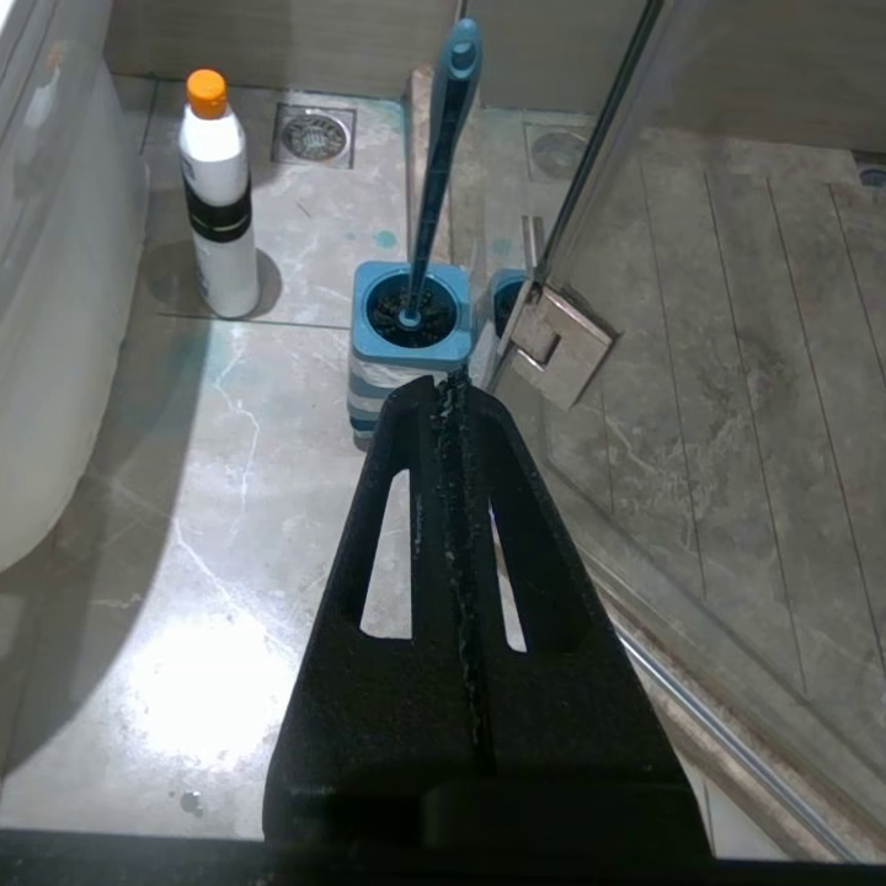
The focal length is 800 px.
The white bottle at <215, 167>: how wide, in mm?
Best guess: 52 mm.
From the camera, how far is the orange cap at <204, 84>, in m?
It's about 0.594 m away.
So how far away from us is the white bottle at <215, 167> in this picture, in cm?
It's roughly 62.3 cm from the lens.
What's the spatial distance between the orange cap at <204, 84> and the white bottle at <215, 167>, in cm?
The distance is about 6.1 cm.
